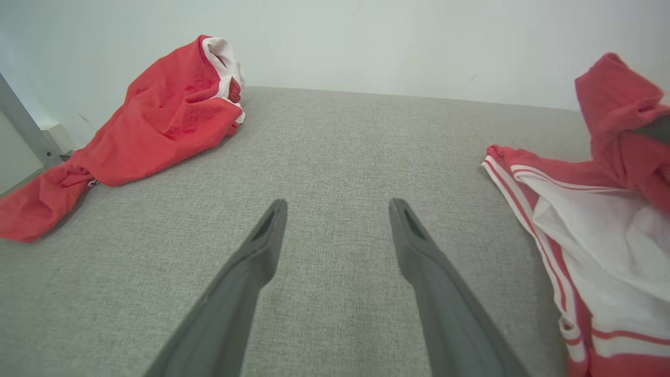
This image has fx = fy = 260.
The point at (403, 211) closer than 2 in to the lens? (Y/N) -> N
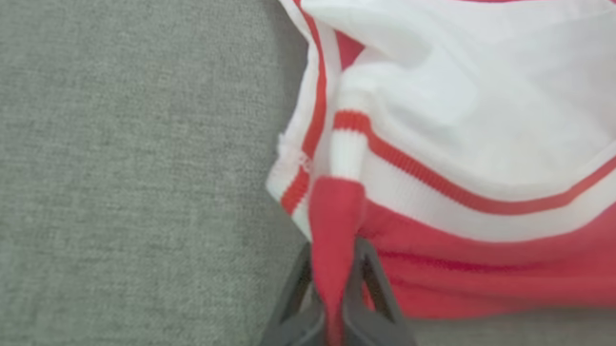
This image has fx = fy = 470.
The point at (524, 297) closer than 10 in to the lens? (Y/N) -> Y
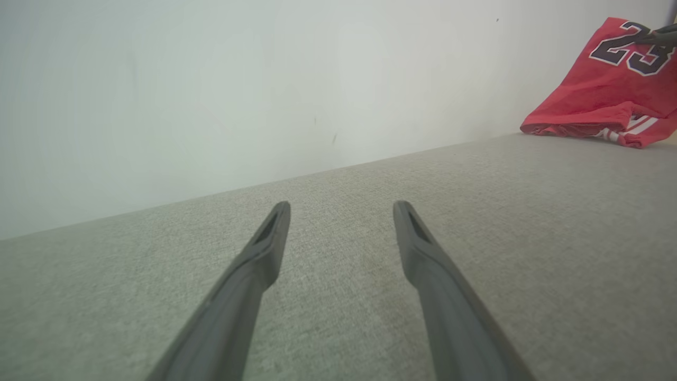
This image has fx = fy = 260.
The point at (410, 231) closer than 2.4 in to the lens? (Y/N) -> N
